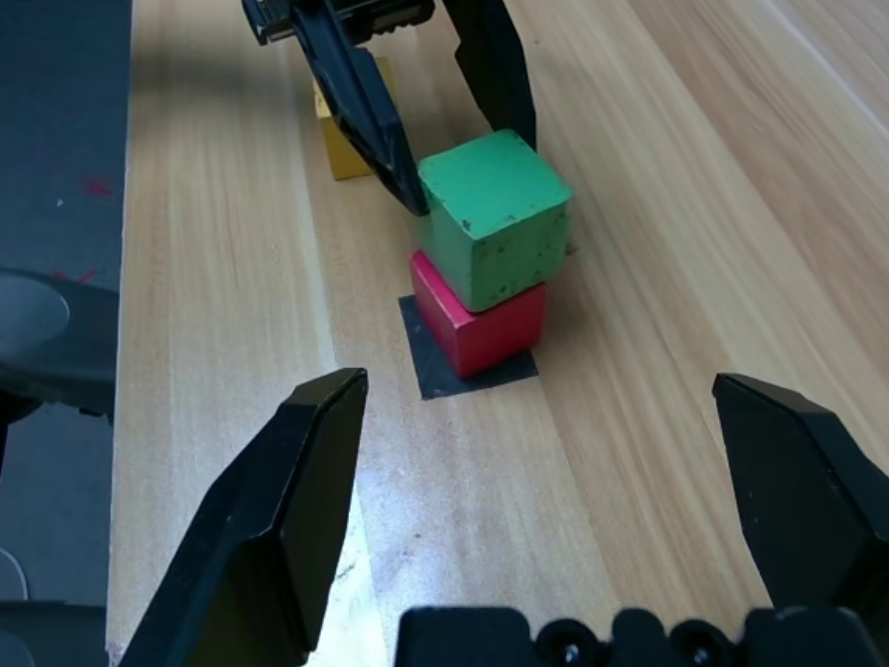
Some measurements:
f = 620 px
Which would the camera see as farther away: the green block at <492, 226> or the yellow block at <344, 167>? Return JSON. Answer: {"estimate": "yellow block"}
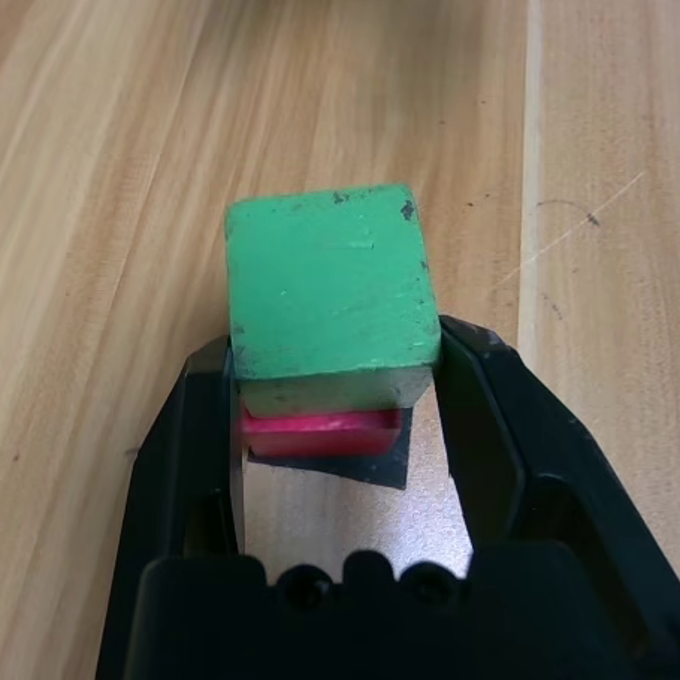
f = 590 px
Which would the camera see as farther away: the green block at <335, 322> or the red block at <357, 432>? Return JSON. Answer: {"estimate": "red block"}
